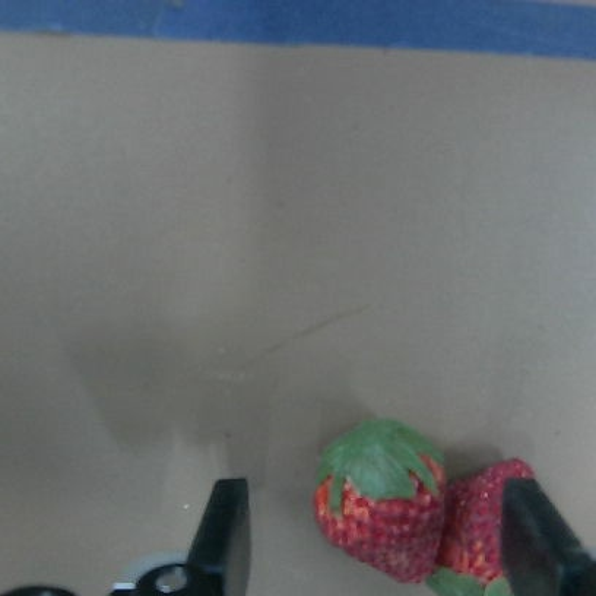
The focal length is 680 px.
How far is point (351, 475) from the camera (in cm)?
14.7
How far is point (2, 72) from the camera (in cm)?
11.3
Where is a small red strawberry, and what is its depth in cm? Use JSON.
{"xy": [379, 503], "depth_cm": 14.5}
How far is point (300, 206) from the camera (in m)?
0.136
